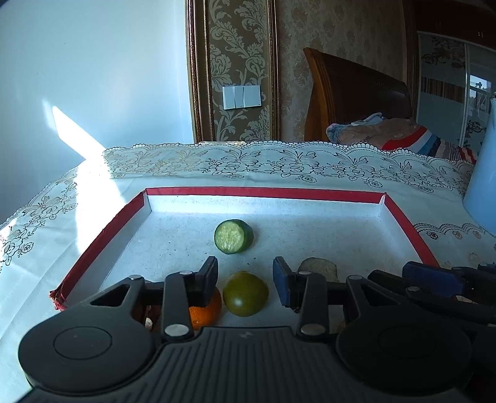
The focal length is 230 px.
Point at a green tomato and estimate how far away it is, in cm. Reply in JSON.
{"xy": [245, 294], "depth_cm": 15.2}
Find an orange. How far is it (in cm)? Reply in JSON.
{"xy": [202, 316], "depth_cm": 14.0}
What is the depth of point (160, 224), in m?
0.270
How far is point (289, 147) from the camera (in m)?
0.509
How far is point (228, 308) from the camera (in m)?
0.155
